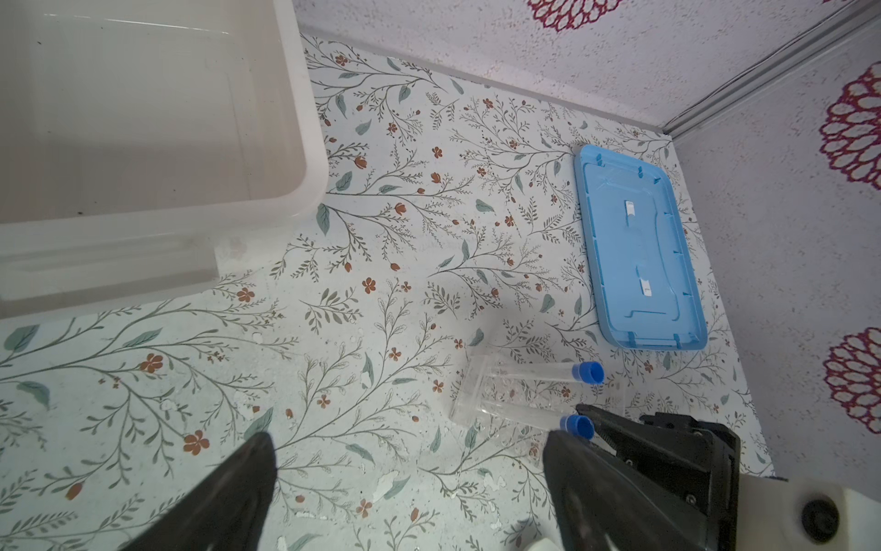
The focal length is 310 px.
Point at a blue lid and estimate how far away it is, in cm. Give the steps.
Position in the image: (649, 312)
Endpoints: (622, 154), (657, 349)
Span in the image = √((657 - 622)² + (349 - 154)²) = 198 px
Physical span ≈ 33.7 cm
Distance from the camera = focal length × physical span / span in the image = 310 × 33.7 / 198 = 52.8 cm
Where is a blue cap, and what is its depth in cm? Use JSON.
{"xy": [588, 372], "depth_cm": 23.5}
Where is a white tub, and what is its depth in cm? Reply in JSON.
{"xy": [163, 142], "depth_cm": 31.9}
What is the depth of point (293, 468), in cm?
29.1
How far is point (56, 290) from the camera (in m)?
0.159
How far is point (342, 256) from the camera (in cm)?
35.8
